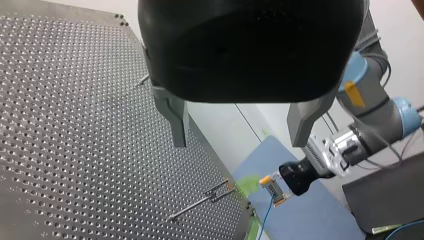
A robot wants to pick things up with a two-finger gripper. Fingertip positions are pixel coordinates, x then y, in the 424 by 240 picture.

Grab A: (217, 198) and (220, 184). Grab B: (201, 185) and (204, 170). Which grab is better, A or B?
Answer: A

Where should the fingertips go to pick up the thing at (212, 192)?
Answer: [[219, 181], [220, 202]]

